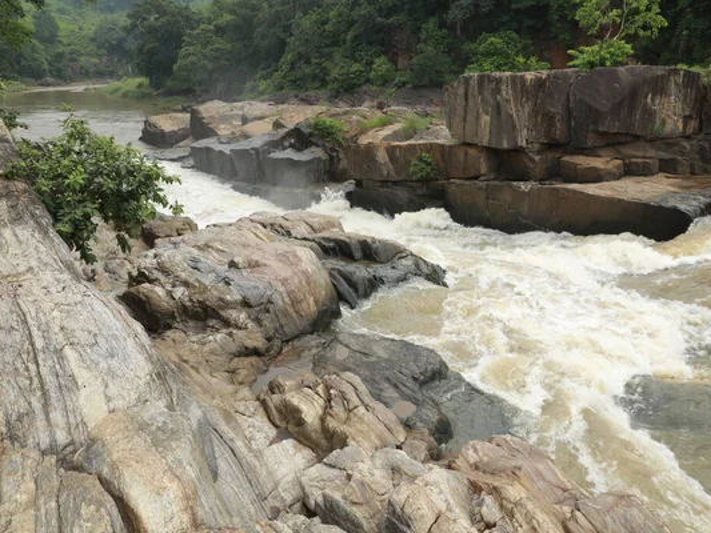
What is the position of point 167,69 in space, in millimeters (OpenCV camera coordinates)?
(-17572, -18394, 53749)

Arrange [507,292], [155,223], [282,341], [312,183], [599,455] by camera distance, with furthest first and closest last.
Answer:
[312,183], [155,223], [507,292], [282,341], [599,455]

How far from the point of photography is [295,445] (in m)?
6.47

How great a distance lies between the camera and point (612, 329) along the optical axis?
9.75 meters

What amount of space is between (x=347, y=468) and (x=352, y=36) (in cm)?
3755

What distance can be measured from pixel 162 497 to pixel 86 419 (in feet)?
3.71

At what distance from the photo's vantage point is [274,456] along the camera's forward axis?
6224 mm

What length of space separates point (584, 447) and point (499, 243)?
8818 mm

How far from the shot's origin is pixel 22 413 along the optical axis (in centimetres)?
478

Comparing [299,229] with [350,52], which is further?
[350,52]

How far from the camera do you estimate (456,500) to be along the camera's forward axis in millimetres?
5199

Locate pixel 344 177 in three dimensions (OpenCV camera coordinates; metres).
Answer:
(-0.38, -3.22, 20.72)

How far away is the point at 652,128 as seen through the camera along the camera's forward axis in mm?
15262

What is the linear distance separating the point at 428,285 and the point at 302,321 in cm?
331

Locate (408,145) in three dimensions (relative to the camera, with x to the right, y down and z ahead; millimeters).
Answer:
(1683, -3805, 17951)

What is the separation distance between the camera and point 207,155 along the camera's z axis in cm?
2466

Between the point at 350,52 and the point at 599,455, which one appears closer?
the point at 599,455

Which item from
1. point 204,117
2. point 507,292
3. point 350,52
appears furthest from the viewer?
point 350,52

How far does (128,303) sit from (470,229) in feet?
34.6

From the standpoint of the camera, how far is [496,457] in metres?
6.30

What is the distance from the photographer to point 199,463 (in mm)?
4898

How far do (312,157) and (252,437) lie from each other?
15.2m
